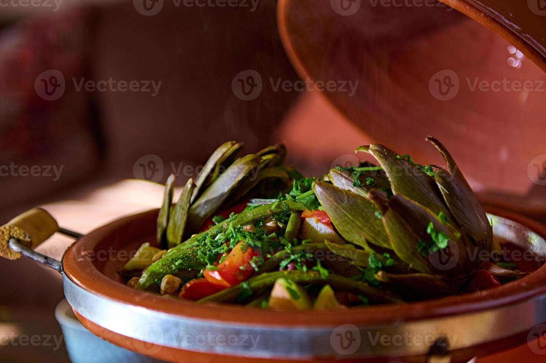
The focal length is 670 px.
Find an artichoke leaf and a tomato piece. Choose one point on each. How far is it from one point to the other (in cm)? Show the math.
Artichoke leaf: at (462, 200), depth: about 36.1 cm
Tomato piece: at (232, 267), depth: about 35.7 cm
Gap in the image plane: about 12.9 cm
Depth gap = 36.1 - 35.7 = 0.4 cm
Straight-line distance = sqrt(gap in the image plane^2 + depth gap^2) = sqrt(12.9^2 + 0.4^2) = 12.9 cm
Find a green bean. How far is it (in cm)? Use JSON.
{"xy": [303, 279], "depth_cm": 33.6}
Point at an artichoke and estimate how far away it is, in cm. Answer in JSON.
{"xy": [410, 220], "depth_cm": 33.6}
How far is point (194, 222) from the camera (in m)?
0.45
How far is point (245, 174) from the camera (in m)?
0.45
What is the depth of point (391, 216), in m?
0.33
